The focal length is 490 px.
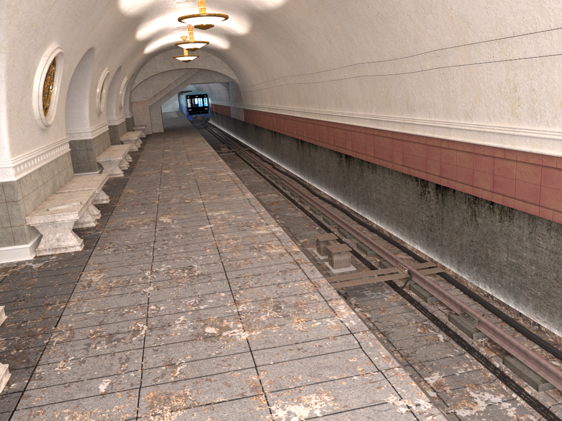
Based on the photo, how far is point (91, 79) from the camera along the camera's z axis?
1093 centimetres

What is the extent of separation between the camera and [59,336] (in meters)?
3.90

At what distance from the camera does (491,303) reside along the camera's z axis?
6.21 m

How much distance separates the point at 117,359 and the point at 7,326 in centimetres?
133

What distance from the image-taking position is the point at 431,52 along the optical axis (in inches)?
261

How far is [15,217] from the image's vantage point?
5.78m

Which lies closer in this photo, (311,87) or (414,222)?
(414,222)

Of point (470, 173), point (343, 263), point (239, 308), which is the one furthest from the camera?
point (343, 263)

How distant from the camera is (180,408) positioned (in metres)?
2.90

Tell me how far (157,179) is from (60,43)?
4.31 meters

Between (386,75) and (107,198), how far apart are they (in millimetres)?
5386

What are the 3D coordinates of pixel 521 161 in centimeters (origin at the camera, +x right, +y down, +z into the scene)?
(266, -54, 540)

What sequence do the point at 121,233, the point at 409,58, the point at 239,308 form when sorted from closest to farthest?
the point at 239,308
the point at 121,233
the point at 409,58

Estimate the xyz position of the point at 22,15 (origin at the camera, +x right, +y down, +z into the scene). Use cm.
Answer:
(-275, -208, 518)

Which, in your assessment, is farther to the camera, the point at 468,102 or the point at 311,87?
the point at 311,87

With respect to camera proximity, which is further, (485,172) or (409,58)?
(409,58)

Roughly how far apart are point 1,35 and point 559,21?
537cm

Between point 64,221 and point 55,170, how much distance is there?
1.99 metres

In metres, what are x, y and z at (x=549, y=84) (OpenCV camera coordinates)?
(2.65, -1.24, 4.79)

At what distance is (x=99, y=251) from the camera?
6.05 meters

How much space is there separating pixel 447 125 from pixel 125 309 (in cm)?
483

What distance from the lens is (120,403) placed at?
299 centimetres

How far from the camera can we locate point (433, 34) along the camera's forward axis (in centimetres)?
636
